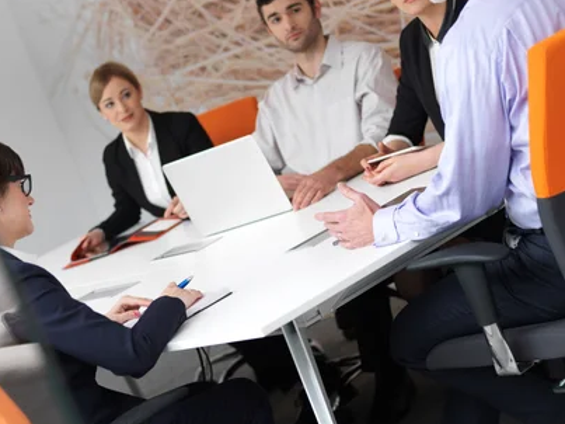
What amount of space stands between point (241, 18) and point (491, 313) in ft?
12.2

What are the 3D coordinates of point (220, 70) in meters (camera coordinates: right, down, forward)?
(-0.36, -0.82, 5.65)

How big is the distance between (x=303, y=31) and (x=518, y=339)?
1.86 m

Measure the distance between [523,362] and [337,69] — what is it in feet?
6.02

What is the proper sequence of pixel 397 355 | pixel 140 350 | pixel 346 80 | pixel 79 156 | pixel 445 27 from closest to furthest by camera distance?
1. pixel 140 350
2. pixel 397 355
3. pixel 445 27
4. pixel 346 80
5. pixel 79 156

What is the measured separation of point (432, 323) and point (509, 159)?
0.41m

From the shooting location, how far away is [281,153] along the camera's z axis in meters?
3.86

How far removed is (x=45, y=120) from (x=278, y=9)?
343 centimetres

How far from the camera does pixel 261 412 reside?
2191 millimetres

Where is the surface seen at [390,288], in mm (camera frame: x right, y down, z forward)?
(366, 259, 3328)

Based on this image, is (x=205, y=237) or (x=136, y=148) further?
(x=136, y=148)

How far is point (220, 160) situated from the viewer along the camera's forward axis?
2.83 meters

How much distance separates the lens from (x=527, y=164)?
1996mm

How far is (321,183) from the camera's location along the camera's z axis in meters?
3.00

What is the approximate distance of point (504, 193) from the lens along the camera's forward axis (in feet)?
6.76

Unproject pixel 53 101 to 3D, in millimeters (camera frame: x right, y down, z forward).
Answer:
(-1569, -755, 6586)

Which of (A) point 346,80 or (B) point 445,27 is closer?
(B) point 445,27

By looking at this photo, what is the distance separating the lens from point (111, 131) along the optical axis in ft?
21.0

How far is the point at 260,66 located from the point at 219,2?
439mm

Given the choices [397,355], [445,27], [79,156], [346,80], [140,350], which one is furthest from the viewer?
[79,156]

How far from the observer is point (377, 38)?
194 inches

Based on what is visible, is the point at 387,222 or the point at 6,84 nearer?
the point at 387,222

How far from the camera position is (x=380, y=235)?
6.99ft
